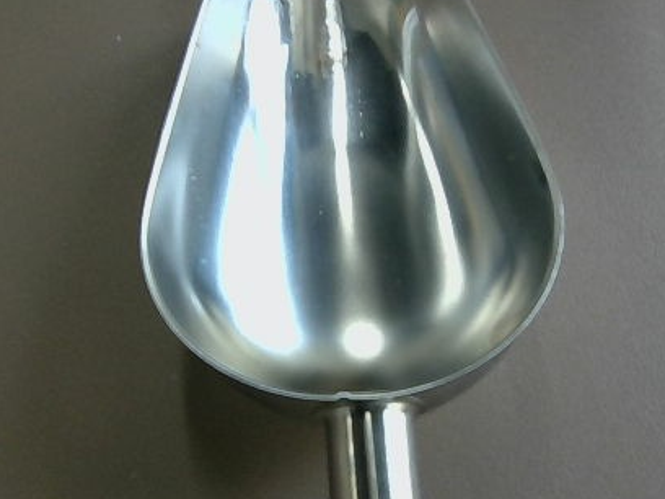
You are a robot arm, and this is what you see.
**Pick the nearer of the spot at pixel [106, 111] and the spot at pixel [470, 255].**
spot at pixel [470, 255]

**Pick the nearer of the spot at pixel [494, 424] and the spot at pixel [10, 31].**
spot at pixel [494, 424]

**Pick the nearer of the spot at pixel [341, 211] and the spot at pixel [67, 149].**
spot at pixel [341, 211]

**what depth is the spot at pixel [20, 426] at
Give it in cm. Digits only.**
19.9

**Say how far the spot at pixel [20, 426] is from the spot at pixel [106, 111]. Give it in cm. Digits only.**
9.6

